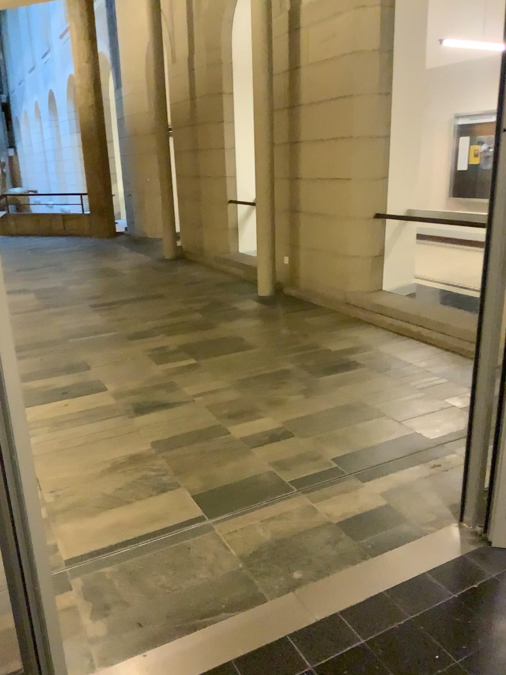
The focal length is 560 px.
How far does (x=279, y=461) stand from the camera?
2908 millimetres

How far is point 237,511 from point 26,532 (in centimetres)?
131

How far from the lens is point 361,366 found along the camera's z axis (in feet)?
13.8

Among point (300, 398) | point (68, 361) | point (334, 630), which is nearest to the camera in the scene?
point (334, 630)

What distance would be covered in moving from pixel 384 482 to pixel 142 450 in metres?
1.28

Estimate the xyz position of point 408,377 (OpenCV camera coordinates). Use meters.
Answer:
(1.11, 0.33, 3.97)

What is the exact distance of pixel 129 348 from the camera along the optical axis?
4.74 metres

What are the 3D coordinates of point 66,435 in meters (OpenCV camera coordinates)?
(-1.07, 0.61, 3.23)

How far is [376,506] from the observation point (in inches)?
98.1

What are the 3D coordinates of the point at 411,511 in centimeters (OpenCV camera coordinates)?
(70, 79, 245)

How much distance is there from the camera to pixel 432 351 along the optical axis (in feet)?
14.7

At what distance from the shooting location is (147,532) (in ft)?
7.72

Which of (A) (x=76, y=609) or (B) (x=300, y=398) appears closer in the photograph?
(A) (x=76, y=609)

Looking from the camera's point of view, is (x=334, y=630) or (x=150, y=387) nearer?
(x=334, y=630)

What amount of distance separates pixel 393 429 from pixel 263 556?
1.30 metres

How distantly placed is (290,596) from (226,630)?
0.86ft

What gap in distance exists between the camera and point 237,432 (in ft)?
10.6

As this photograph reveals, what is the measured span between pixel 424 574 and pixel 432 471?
75 cm

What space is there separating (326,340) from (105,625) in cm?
328

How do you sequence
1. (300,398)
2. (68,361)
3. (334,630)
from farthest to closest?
1. (68,361)
2. (300,398)
3. (334,630)

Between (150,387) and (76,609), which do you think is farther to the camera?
(150,387)

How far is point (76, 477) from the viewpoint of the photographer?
2.78 m

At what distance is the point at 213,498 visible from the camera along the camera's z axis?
8.52ft
